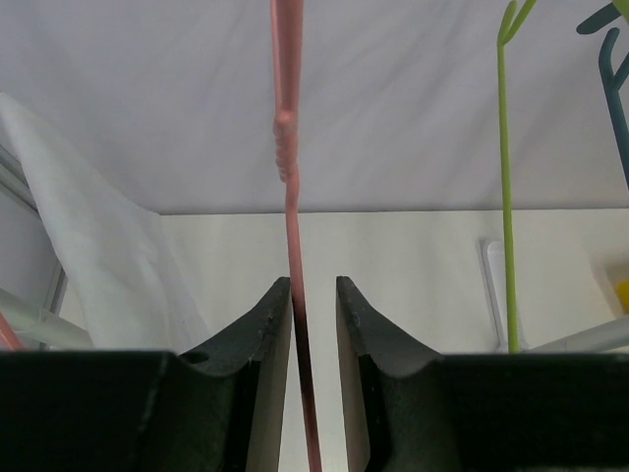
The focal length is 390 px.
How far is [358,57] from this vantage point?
0.381 metres

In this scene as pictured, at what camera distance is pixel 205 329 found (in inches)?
21.36

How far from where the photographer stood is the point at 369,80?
16.02 inches

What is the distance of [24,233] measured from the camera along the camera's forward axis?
0.551 m

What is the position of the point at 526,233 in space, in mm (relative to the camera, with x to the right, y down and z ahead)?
(351, -3, 632)

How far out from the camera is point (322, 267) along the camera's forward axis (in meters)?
0.594

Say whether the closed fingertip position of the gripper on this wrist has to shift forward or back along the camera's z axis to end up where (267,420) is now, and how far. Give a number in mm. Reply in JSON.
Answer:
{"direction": "back", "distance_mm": 68}

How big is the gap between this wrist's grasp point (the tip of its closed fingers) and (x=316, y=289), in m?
0.434

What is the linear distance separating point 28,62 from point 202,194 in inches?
10.28

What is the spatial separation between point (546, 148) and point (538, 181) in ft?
0.274

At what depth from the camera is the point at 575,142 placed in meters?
0.509

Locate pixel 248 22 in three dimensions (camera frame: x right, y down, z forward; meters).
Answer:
(-0.060, -0.192, 0.344)

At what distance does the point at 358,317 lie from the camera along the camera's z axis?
9.9cm

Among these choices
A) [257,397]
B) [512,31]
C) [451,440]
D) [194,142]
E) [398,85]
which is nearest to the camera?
[451,440]

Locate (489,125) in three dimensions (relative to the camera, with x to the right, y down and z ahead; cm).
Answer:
(21.8, -13.7, 47.5)

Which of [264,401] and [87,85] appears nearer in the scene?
[264,401]

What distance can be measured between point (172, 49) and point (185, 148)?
0.486ft

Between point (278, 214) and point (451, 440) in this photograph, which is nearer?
point (451, 440)

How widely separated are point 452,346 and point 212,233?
0.402 meters

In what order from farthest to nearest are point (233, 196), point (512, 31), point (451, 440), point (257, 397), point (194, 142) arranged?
point (233, 196) → point (194, 142) → point (512, 31) → point (257, 397) → point (451, 440)

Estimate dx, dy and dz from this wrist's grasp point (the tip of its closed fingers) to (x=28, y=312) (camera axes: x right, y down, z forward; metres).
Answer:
(-0.220, 0.042, 0.145)

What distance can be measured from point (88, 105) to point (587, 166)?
0.670 m

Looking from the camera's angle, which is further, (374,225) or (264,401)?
(374,225)

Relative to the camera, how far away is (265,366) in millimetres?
76

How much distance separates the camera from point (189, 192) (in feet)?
1.915

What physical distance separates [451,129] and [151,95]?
355 millimetres

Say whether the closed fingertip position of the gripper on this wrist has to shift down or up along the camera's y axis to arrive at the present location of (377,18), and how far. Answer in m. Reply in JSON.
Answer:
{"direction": "up", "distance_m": 0.213}
